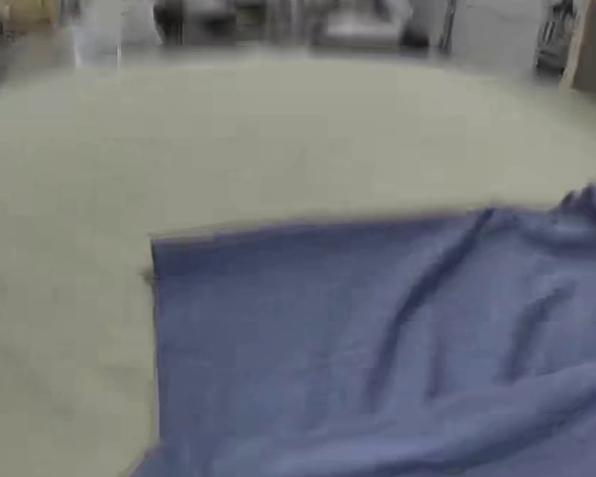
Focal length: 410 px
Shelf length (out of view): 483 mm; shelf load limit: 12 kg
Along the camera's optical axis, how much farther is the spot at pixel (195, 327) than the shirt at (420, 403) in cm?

3.5 centimeters

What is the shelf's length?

The shelf's length is 483 mm.

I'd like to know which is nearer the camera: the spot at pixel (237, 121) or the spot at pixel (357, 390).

the spot at pixel (357, 390)

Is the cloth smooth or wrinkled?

Wrinkled in places

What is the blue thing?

It is a piece of blue fabric, possibly a garment.

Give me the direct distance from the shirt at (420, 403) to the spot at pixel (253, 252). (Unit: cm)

15.7 centimeters

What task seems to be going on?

Someone or a robot seems to be handling or folding a cloth on a table.

